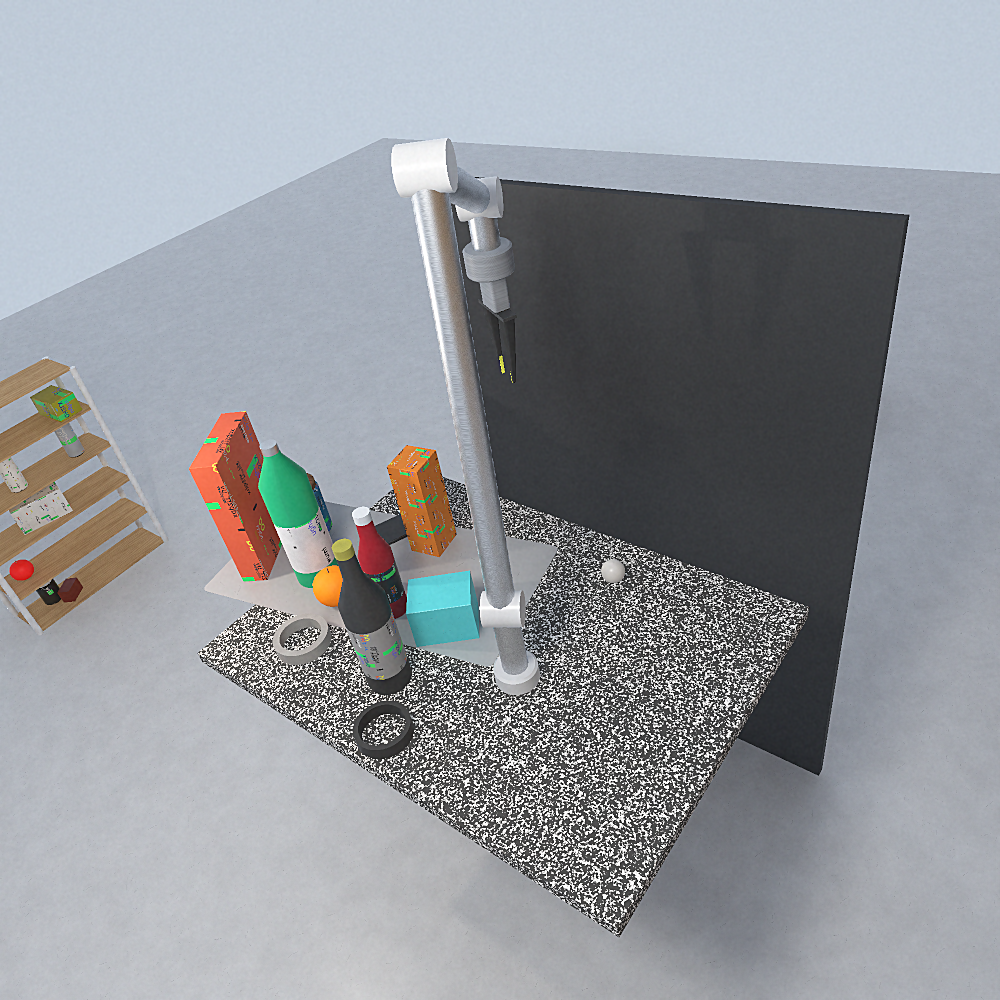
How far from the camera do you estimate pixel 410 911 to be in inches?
72.05

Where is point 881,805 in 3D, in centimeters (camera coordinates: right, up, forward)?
(86.0, -68.9, 185.3)

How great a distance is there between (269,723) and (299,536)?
1.01m

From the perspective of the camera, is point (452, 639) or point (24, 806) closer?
point (452, 639)

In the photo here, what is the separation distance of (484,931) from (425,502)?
96.5 cm

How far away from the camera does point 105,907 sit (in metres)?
1.95

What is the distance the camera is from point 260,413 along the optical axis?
367.2 cm

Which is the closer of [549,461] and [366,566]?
[366,566]

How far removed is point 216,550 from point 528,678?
1.97m

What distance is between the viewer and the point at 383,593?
127.0 cm

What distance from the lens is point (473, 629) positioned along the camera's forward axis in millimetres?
1410

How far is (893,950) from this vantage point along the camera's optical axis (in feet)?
5.32

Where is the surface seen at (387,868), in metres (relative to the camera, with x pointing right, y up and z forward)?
(-0.262, -0.860, 1.917)

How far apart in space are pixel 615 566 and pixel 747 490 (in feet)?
1.03

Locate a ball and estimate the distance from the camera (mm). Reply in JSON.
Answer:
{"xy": [613, 571], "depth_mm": 1451}

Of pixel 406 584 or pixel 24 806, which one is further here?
pixel 24 806

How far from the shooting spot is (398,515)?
1.71m

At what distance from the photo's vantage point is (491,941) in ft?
5.75
